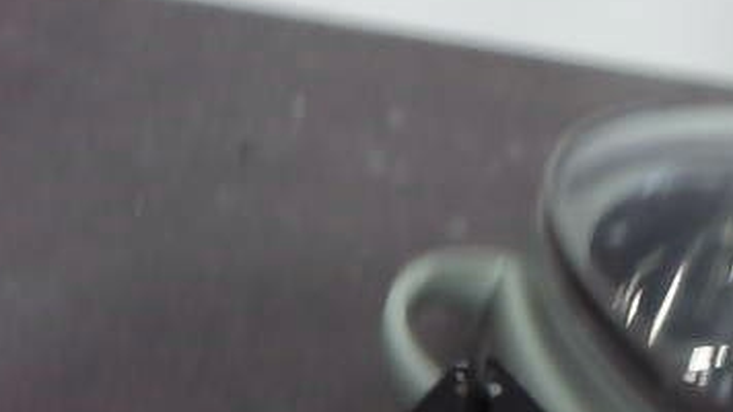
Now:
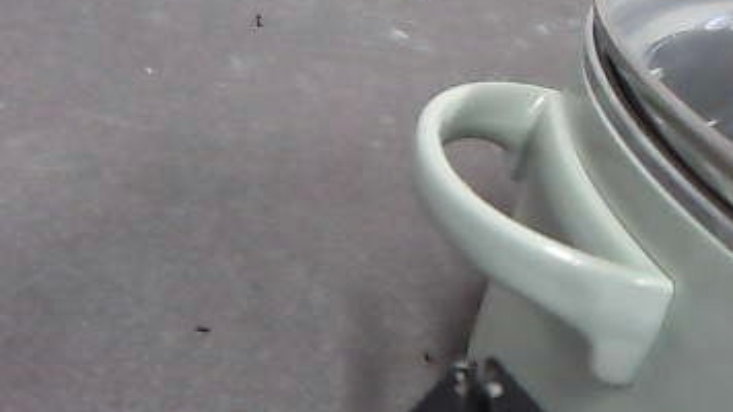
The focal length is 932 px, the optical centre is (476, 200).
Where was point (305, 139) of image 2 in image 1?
[287, 270]
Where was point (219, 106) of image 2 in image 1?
[205, 239]
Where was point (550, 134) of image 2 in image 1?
[506, 302]
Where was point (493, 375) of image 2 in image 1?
on the gripper
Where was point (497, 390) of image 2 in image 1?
on the gripper
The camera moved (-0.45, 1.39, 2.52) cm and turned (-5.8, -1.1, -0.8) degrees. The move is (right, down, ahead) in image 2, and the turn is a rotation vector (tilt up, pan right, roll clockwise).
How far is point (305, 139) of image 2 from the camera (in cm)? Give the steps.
Same point in image 1: (287, 270)
Lens distortion: small
Corrected for the turn = (287, 270) rotated by (5.8, 1.1, 0.8) degrees = (306, 173)
Shift in y = 173 - 139 = 34 px
Pixels from centre = 173 - 200 = -27 px
Depth = (focal length * move down - pixels from centre * move ahead) / shift = (932 * 1.39 - (-27) * 2.52) / 34 = (1295.48 - (-68.04)) / 34 = 1363.52 / 34 = 40.1 cm
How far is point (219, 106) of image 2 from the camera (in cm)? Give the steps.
Same point in image 1: (205, 239)
Lens distortion: small
Corrected for the turn = (205, 239) rotated by (5.8, 1.1, 0.8) degrees = (224, 141)
Shift in y = 141 - 106 = 35 px
Pixels from centre = 141 - 200 = -59 px
Depth = (focal length * move down - pixels from centre * move ahead) / shift = (932 * 1.39 - (-59) * 2.52) / 35 = (1295.48 - (-148.68)) / 35 = 1444.16 / 35 = 41.3 cm
